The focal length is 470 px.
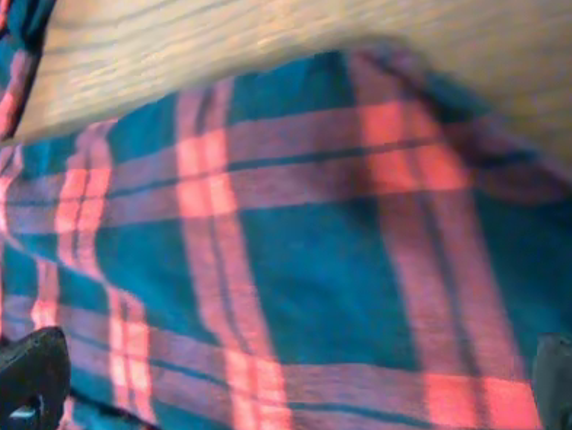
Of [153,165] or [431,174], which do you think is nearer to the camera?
[431,174]

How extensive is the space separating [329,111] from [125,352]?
0.144 metres

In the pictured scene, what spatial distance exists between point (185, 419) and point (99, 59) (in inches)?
7.99

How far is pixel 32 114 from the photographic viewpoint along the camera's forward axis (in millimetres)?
320

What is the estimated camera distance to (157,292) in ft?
0.605

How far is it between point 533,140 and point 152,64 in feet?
0.615

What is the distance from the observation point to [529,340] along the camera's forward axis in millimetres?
118

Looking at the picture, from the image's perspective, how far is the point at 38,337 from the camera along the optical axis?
9.0cm

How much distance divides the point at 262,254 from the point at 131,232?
64 mm

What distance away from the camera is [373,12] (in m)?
0.166

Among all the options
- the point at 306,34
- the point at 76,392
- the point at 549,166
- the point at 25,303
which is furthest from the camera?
the point at 25,303

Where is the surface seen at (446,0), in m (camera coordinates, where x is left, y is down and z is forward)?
(-0.053, -0.070, 0.150)

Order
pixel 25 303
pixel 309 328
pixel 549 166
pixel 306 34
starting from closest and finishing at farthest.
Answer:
pixel 549 166 < pixel 309 328 < pixel 306 34 < pixel 25 303

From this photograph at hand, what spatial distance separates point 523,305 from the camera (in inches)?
4.67

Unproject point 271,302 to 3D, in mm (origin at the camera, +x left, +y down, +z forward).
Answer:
(5, 28, 156)

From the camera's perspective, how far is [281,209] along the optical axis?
152 millimetres

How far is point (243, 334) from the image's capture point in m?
0.165

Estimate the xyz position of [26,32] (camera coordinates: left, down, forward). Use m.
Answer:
(0.171, -0.121, 0.311)

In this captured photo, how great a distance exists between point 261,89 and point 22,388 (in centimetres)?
11.2

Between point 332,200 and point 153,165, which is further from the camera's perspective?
point 153,165

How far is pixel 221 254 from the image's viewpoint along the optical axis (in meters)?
0.166

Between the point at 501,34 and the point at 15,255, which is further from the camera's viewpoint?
the point at 15,255

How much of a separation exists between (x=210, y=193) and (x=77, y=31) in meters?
0.193
